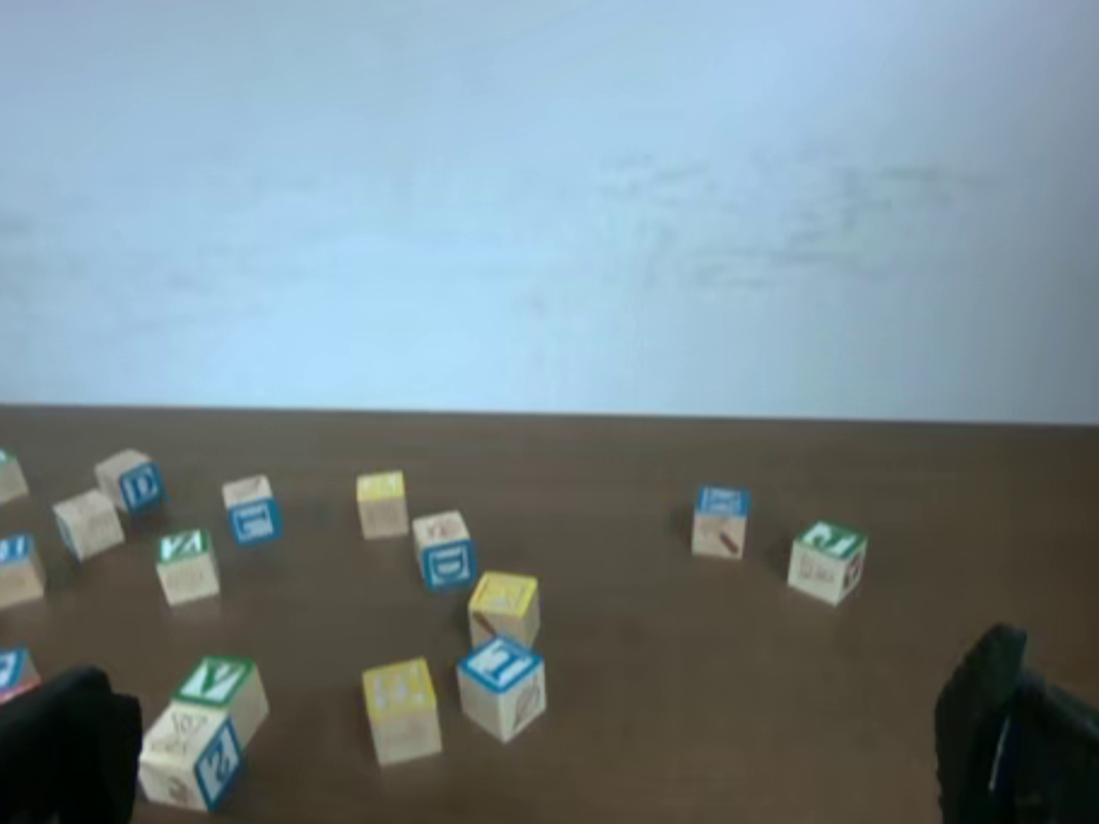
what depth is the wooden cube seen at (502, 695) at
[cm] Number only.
35.6
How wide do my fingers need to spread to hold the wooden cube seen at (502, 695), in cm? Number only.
4.3
